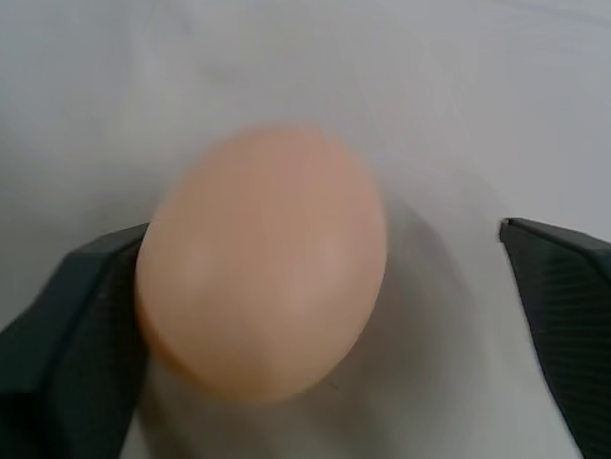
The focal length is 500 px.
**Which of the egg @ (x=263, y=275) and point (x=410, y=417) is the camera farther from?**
point (x=410, y=417)

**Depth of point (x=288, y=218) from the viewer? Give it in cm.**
roughly 7.7 centimetres

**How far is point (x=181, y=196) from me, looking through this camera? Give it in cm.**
roughly 8.2 centimetres

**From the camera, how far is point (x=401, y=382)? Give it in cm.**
roughly 9.5 centimetres

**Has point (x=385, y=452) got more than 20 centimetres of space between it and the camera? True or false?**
false

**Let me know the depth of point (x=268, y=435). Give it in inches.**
roughly 3.5 inches

